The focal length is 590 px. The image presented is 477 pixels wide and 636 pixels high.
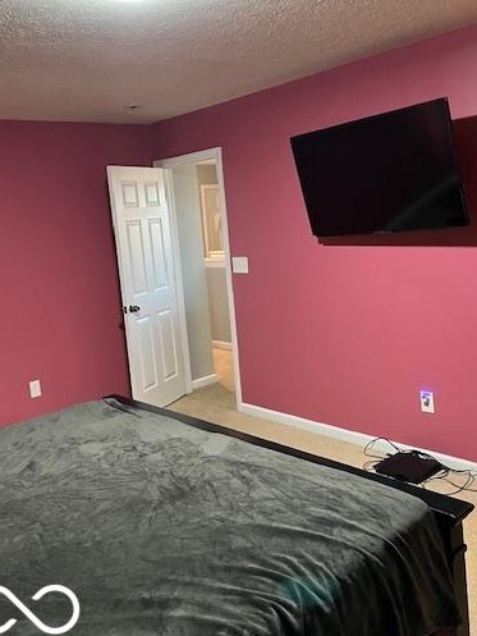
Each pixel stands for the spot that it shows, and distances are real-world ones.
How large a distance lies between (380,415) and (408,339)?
1.80 ft

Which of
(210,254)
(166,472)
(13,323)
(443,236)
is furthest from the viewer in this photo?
(210,254)

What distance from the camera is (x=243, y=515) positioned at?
69.0 inches

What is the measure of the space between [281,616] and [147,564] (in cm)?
38

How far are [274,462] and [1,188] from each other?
295 centimetres

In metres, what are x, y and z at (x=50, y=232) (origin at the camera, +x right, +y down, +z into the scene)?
(-1.37, -0.63, 4.26)

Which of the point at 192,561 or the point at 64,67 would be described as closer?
the point at 192,561

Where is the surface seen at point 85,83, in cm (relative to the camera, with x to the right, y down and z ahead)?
(-86, -131, 322)

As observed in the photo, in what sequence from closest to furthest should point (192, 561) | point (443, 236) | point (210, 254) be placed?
point (192, 561) → point (443, 236) → point (210, 254)

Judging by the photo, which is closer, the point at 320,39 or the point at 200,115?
the point at 320,39

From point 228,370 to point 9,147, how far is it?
9.65ft

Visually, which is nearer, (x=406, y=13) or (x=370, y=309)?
(x=406, y=13)

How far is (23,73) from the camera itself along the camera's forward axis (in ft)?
9.50

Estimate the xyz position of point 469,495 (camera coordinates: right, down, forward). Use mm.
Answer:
(1172, 898, 3101)

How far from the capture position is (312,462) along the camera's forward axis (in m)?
2.11

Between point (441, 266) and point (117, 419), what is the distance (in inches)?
74.6

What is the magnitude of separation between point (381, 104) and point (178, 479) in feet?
7.82

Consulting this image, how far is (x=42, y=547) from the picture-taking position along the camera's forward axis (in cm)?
166

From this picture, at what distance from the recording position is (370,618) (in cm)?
151

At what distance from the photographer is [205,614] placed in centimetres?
134

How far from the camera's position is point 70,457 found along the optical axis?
226 centimetres

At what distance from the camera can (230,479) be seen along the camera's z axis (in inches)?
77.9

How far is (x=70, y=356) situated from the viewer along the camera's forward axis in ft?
14.6
